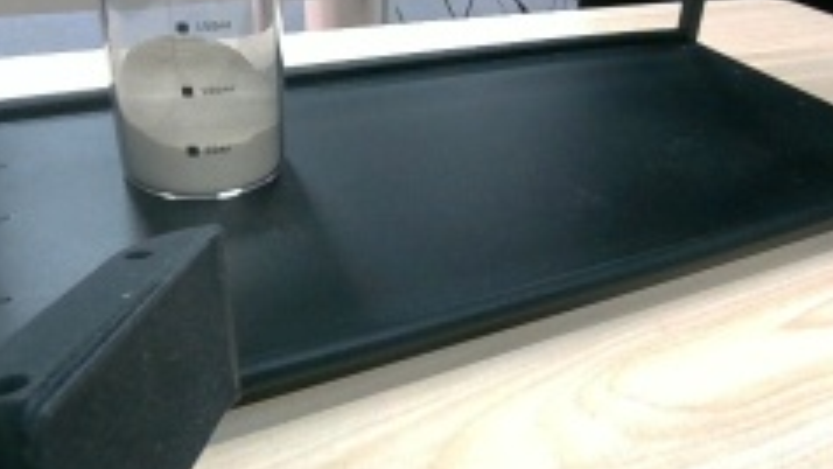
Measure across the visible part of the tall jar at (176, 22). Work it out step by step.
Actual size ≈ 5.5 cm
Edges: (105, 29), (279, 13)
Size in pixels = sqrt((279 - 105)^2 + (29 - 13)^2) = 175 px
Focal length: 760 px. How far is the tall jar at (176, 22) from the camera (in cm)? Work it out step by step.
Distance from the camera = focal length * actual size / size in pixels = 760 * 5.5 / 175 = 23.9 cm
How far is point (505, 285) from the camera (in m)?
0.242
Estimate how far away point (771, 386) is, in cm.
22.2
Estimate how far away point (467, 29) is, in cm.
50.7
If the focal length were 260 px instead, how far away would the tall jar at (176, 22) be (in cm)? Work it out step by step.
Distance from the camera = focal length * actual size / size in pixels = 260 * 5.5 / 175 = 8.2 cm
